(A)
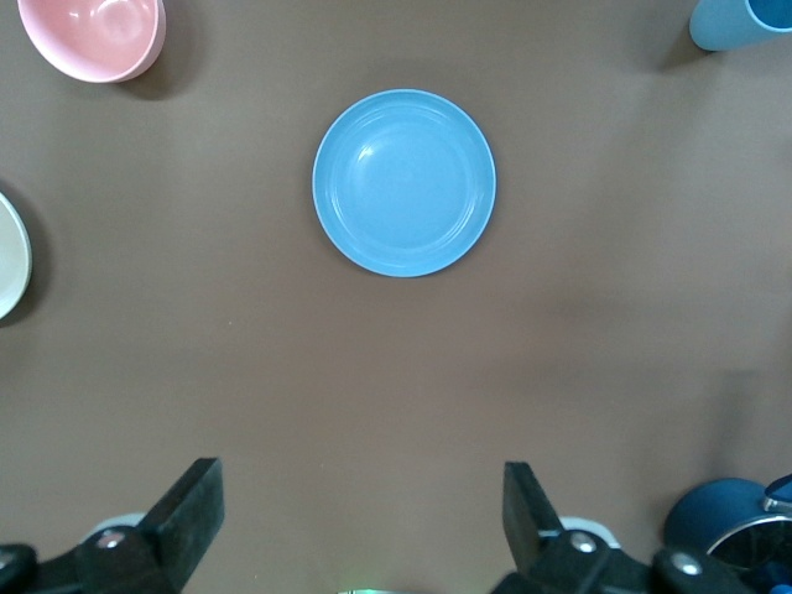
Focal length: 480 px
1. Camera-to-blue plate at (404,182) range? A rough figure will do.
~54cm.
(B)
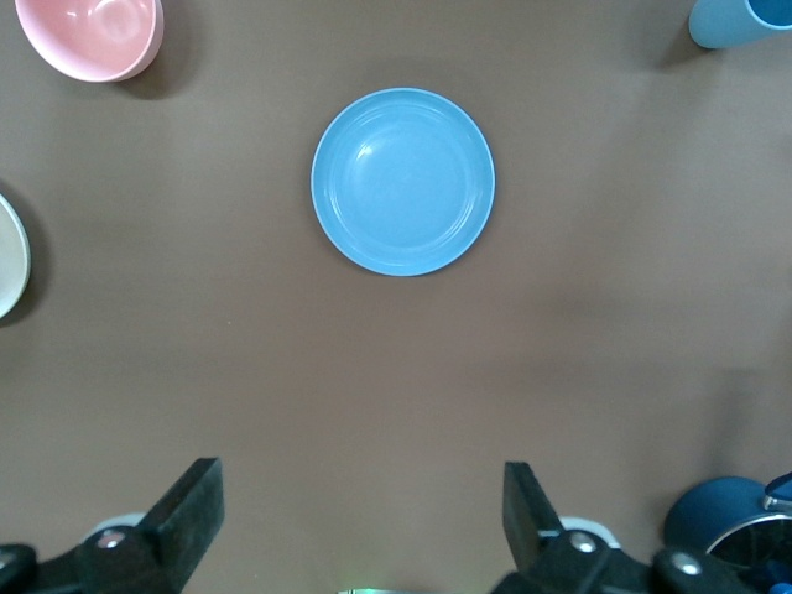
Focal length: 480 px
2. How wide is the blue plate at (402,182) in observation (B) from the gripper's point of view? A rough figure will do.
~20cm.
